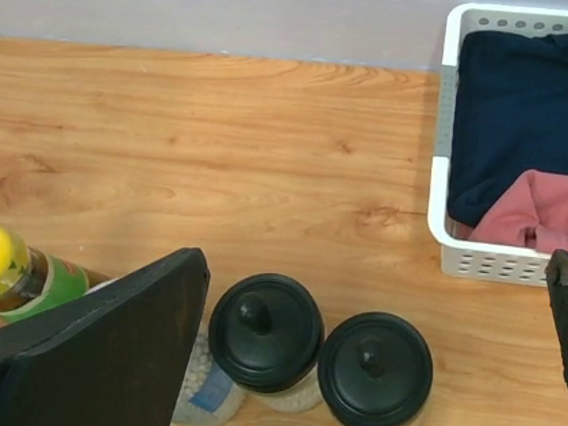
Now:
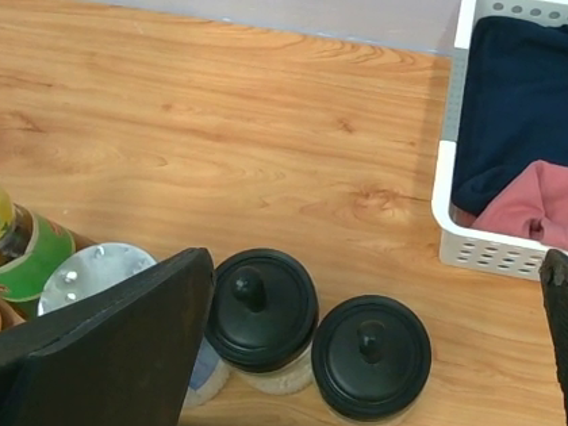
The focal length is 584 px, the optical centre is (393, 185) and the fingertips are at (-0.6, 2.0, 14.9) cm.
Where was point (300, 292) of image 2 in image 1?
[304, 313]
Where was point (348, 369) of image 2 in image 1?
[353, 385]
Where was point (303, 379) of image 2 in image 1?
[315, 396]
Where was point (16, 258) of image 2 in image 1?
[34, 299]
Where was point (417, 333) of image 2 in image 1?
[417, 346]
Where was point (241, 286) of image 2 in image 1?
[245, 311]
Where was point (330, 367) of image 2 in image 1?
[336, 383]
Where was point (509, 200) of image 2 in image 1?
[503, 211]
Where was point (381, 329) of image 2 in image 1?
[380, 345]
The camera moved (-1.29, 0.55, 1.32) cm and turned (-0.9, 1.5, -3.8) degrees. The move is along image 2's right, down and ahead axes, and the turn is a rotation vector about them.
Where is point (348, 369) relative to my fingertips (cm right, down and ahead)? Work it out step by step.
In image 1: (353, 385)
Lens distortion: small
With the camera's turn undone = (353, 385) rotated by (0.9, -1.5, 3.8) degrees = (325, 372)
Parallax in x = 325 - 348 = -23 px
Pixels from centre = 325 - 393 = -68 px
Depth = (focal length * move right - pixels from centre * move ahead) / parallax = (584 * (-1.29) - (-68) * 1.32) / (-23) = (-753.36 - (-89.76)) / (-23) = -663.6 / (-23) = 28.9 cm
Right of the camera = (x - centre x) * depth / focal length = (348 - 393) * 28.9 / 584 = -2.2 cm
Down from the camera = (y - centre y) * depth / focal length = (369 - 185) * 28.9 / 584 = 9.1 cm
From the fingertips = (right, down, depth) - fingertips = (-2.2, 9.1, 28.9) - (-0.6, 2.0, 14.9) = (-1.6, 7.1, 14.0) cm
Between the fingers? no
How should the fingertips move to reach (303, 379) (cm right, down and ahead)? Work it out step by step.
In image 1: (315, 396)
Lens distortion: small
With the camera's turn undone = (315, 396) rotated by (0.9, -1.5, 3.8) degrees = (286, 380)
Parallax in x = 286 - 303 = -17 px
Pixels from centre = 286 - 393 = -107 px
Depth = (focal length * move right - pixels from centre * move ahead) / parallax = (584 * (-1.29) - (-107) * 1.32) / (-17) = (-753.36 - (-141.24)) / (-17) = -612.12 / (-17) = 36.0 cm
Right of the camera = (x - centre x) * depth / focal length = (303 - 393) * 36.0 / 584 = -5.5 cm
Down from the camera = (y - centre y) * depth / focal length = (379 - 185) * 36.0 / 584 = 12.0 cm
From the fingertips = (right, down, depth) - fingertips = (-5.5, 12.0, 36.0) - (-0.6, 2.0, 14.9) = (-4.9, 10.0, 21.1) cm
Between the fingers? no
